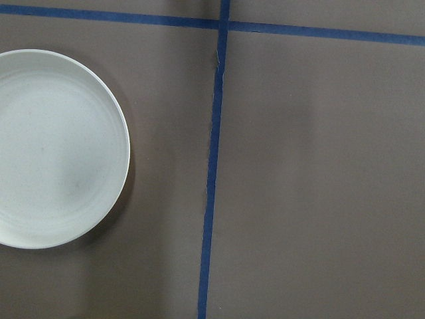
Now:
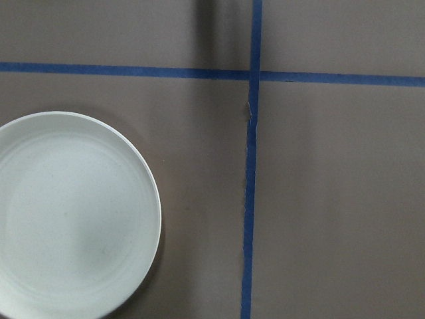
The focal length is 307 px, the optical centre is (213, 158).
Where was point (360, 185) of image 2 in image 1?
[317, 132]
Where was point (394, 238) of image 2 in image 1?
[345, 182]
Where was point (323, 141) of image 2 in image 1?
[285, 90]
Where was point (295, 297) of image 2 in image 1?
[251, 232]
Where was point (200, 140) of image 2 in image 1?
[170, 85]
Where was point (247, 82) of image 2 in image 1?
[216, 31]
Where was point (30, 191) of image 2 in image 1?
[9, 126]
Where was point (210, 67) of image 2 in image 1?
[182, 15]
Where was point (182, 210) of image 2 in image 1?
[152, 150]
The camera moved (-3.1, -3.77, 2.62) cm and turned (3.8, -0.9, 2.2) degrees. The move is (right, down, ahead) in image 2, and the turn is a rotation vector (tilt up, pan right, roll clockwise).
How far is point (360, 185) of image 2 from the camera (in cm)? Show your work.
In image 1: (317, 132)
Lens distortion: small
Without the rotation = (317, 132) rotated by (-3.8, 0.9, -2.2) degrees = (321, 148)
Disparity in x = 321 - 360 = -39 px
Pixels from centre = 321 - 213 = 108 px
Depth = (focal length * move right - pixels from centre * move ahead) / disparity = (307 * (-3.1) - 108 * 2.62) / (-39) = (-951.7 - 282.96) / (-39) = -1234.66 / (-39) = 31.7 cm
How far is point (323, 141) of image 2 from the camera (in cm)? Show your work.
In image 1: (285, 90)
Lens distortion: small
Without the rotation = (285, 90) rotated by (-3.8, 0.9, -2.2) degrees = (287, 108)
Disparity in x = 287 - 323 = -36 px
Pixels from centre = 287 - 213 = 74 px
Depth = (focal length * move right - pixels from centre * move ahead) / disparity = (307 * (-3.1) - 74 * 2.62) / (-36) = (-951.7 - 193.88) / (-36) = -1145.58 / (-36) = 31.8 cm
